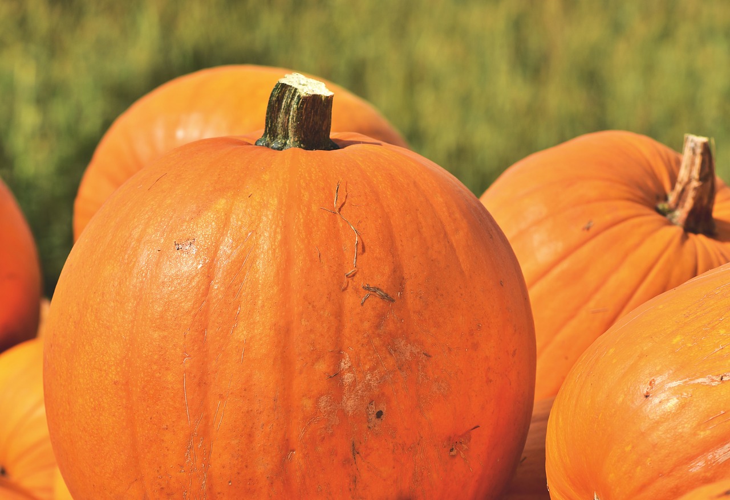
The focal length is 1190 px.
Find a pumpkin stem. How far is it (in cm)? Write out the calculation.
Location: (693, 189)
Edge pixels: (688, 232), (698, 136)
Size in the image = sqrt((698 - 688)**2 + (232 - 136)**2) = 97 px
Physical size ~ 6.5 cm
Distance from the camera = focal length * physical size / size in the image = 1190 * 6.5 / 97 = 79.7 cm
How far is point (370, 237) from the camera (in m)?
0.625
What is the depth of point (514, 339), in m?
0.654
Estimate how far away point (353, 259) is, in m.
0.619
